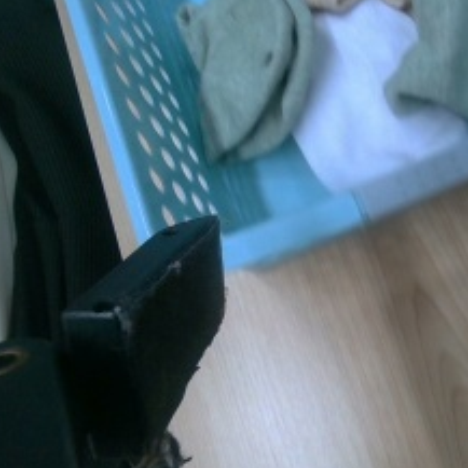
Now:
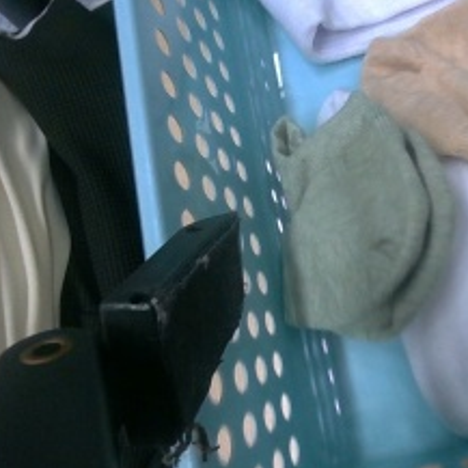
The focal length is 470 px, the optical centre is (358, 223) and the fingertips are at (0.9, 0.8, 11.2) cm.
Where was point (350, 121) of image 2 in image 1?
out of view
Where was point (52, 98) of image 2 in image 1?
out of view
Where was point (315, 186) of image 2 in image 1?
[214, 42]
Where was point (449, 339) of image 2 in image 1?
[329, 128]
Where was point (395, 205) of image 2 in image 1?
[273, 31]
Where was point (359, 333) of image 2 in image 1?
[263, 145]
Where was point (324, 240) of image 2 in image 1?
[226, 79]
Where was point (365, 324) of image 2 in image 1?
[267, 134]
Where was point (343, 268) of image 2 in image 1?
[243, 91]
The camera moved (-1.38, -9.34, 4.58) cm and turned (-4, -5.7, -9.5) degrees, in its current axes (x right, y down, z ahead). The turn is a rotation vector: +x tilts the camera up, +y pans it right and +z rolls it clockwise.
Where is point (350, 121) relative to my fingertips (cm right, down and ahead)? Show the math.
Match in image 1: out of view, so can't triangulate
Estimated depth: about 16.2 cm
Right of the camera = (x - centre x) * depth / focal length = (350 - 358) * 16.2 / 470 = -0.3 cm
Down from the camera = (y - centre y) * depth / focal length = (121 - 223) * 16.2 / 470 = -3.5 cm
Offset = (right, down, depth) - fingertips = (-0.3, -3.5, 16.2) - (0.9, 0.8, 11.2) = (-1.2, -4.3, 5.0) cm
Between the fingers? no
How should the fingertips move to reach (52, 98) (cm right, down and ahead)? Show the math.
Match in image 1: out of view, so can't triangulate
Estimated depth: about 24.0 cm
Right of the camera: about -15.8 cm
Down from the camera: about -6.5 cm
Offset = (right, down, depth) - fingertips = (-15.8, -6.5, 24.0) - (0.9, 0.8, 11.2) = (-16.7, -7.3, 12.8) cm
Between the fingers? no
